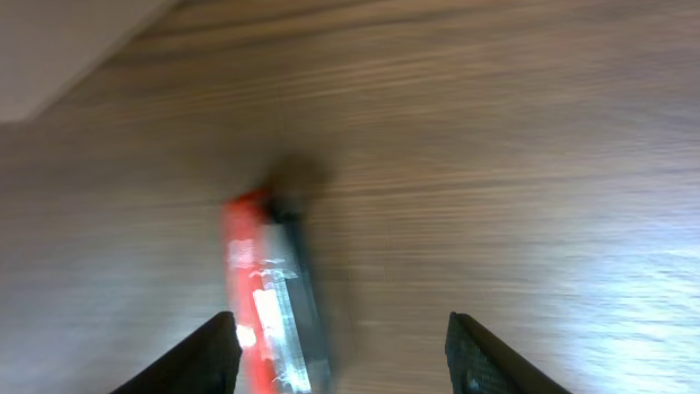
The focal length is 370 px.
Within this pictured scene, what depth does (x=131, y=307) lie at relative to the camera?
0.20 meters

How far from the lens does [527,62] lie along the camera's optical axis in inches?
5.51

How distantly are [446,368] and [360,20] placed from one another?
0.527ft

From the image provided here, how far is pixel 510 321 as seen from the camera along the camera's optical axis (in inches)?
6.41

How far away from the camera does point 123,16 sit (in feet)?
0.55

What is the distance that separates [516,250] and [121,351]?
0.734 ft

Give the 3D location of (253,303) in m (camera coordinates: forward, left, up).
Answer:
(0.165, 0.043, -0.048)

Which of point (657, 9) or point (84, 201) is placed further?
point (84, 201)

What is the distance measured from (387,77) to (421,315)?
10.7 cm

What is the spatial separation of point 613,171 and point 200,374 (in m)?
0.16

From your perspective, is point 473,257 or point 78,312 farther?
point 78,312

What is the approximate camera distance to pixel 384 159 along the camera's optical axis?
0.520ft

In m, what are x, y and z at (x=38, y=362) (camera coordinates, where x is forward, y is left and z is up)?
(0.228, 0.197, -0.105)

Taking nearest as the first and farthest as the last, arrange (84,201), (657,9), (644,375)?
1. (657,9)
2. (644,375)
3. (84,201)

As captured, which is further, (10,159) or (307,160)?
(10,159)

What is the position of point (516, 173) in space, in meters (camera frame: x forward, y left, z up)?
(0.149, -0.068, 0.010)

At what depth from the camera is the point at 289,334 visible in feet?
0.55

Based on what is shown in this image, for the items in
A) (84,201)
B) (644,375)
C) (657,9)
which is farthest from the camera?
(84,201)

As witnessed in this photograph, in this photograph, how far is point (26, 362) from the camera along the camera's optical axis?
23.0 centimetres

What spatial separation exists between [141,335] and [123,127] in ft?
0.39

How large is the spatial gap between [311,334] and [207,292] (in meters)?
0.06

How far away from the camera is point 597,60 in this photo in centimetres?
13.5

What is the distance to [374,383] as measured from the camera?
0.18 metres
